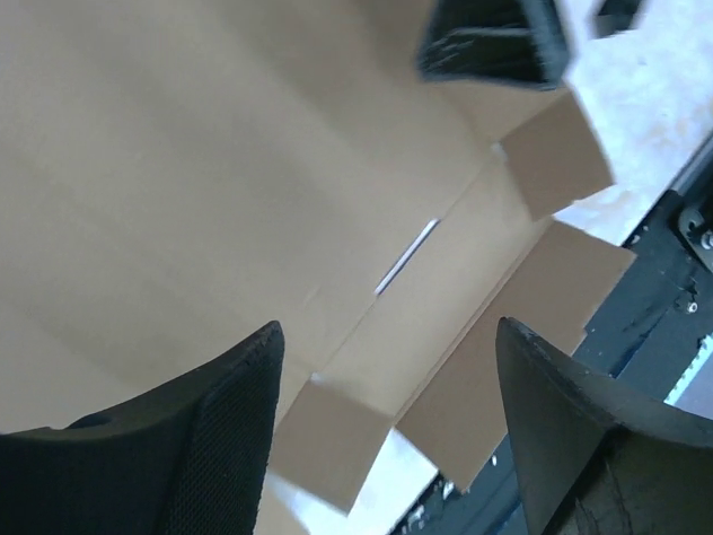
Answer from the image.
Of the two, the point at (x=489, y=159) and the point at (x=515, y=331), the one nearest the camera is the point at (x=515, y=331).
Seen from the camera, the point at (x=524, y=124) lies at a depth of 12 inches.
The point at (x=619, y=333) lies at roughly 14 inches from the camera.
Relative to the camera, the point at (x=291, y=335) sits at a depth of 11 inches.
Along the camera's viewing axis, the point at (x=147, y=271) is 10 inches out.
